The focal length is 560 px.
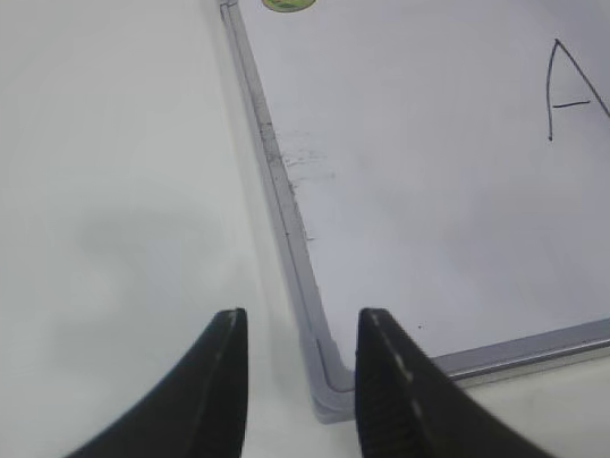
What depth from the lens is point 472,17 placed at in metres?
0.50

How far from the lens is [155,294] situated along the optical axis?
1.193 feet

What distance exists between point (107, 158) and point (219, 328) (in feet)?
1.21

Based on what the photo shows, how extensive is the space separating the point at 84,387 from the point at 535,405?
25.4 centimetres

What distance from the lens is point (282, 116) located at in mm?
446

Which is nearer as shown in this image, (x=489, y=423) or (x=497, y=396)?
(x=489, y=423)

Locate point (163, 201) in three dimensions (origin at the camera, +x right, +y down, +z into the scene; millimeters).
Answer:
(-104, -21, 409)

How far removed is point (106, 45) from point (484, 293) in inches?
16.17

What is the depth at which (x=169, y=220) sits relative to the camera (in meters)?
0.40

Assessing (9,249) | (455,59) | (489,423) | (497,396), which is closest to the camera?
(489,423)

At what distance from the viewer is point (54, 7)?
0.57m

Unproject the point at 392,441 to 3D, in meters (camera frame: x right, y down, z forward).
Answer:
(0.013, 0.032, 0.087)

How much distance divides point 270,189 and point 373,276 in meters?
0.10

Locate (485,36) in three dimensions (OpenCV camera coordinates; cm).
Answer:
(15.8, -16.8, 48.6)

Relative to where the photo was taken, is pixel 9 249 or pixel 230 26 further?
pixel 230 26

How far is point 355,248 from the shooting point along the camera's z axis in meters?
0.37

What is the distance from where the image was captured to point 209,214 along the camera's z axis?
1.309 ft

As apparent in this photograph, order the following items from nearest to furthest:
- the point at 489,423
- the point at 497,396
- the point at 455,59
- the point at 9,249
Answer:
the point at 489,423
the point at 497,396
the point at 9,249
the point at 455,59

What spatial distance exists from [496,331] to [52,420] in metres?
0.26

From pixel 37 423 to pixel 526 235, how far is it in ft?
1.04

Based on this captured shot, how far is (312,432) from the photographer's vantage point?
308 mm

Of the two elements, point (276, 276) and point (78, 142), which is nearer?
point (276, 276)

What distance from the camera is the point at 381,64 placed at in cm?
47.5
